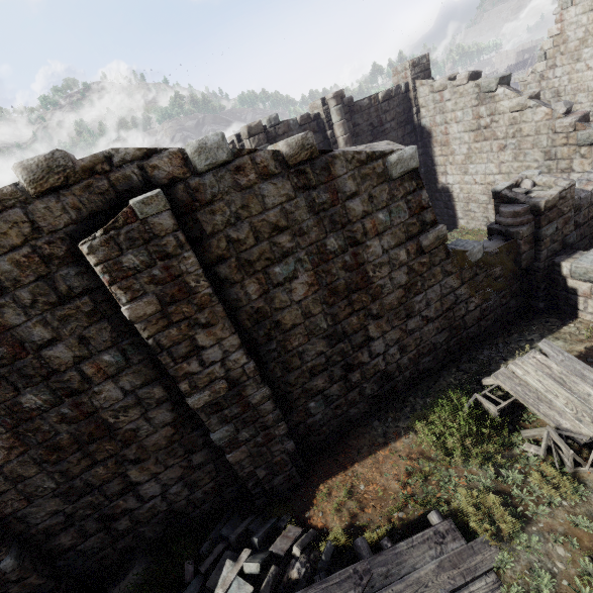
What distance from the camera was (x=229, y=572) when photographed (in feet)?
18.5

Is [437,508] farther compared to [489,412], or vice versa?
[489,412]

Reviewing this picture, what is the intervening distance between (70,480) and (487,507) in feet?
24.3

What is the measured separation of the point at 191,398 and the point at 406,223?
558 cm

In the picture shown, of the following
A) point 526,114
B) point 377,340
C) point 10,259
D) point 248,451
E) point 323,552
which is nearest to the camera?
point 10,259

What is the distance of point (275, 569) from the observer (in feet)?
18.0

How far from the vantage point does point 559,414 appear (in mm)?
6163

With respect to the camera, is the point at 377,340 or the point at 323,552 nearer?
the point at 323,552

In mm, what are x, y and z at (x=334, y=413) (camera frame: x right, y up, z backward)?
(942, -2856, -7865)

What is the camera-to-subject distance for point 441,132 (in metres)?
15.7

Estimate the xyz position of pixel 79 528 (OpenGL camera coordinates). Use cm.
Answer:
(-414, -443, -626)

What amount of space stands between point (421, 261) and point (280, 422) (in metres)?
4.81

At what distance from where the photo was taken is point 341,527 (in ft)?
20.6

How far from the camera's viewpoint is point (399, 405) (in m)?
8.37

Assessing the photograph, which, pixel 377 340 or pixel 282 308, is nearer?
pixel 282 308

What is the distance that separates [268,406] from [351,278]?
10.3 ft

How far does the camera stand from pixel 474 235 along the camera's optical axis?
612 inches

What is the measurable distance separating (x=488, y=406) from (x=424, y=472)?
197 centimetres

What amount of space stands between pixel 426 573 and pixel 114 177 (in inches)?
291

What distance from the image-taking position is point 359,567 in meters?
4.75

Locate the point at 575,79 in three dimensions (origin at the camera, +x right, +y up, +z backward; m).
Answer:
(12.48, 9.72, -14.19)

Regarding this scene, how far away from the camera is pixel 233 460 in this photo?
21.6 feet

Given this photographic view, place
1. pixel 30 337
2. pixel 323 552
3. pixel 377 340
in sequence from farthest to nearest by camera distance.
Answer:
pixel 377 340
pixel 323 552
pixel 30 337
